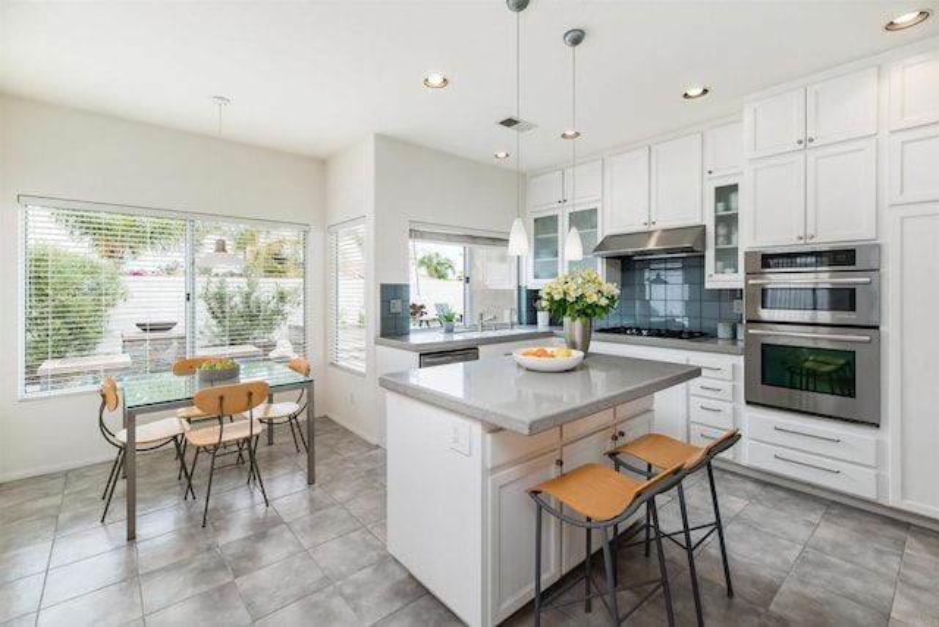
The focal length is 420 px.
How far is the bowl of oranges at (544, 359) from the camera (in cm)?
215.2
